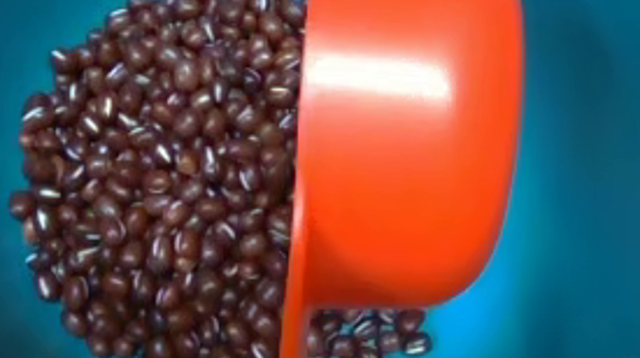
**How far does the red-orange scoop near (410, 112) lie from the point of view of this shot? Not visible? Then just say 'N/A'.**
About 9.7 centimeters

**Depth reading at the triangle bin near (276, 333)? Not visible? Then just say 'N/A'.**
N/A

